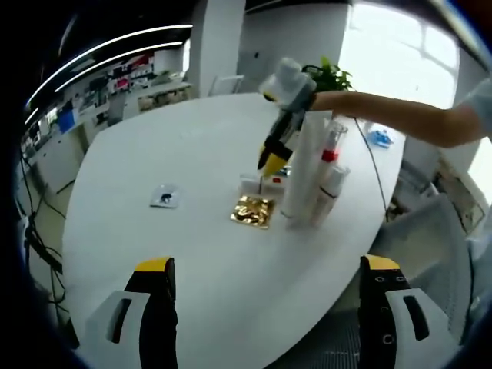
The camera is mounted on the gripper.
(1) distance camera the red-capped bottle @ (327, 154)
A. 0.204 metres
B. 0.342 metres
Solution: A
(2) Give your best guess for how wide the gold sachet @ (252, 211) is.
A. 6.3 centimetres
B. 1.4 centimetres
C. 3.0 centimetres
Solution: A
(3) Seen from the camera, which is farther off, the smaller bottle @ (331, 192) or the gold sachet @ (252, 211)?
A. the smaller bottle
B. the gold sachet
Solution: B
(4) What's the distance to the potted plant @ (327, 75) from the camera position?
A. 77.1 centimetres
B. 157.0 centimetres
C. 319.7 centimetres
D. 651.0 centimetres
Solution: A
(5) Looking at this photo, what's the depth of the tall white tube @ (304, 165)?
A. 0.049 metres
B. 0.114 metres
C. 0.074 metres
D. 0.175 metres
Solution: D
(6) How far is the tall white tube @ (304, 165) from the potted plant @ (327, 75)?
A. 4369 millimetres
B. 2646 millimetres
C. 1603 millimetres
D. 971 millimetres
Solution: D
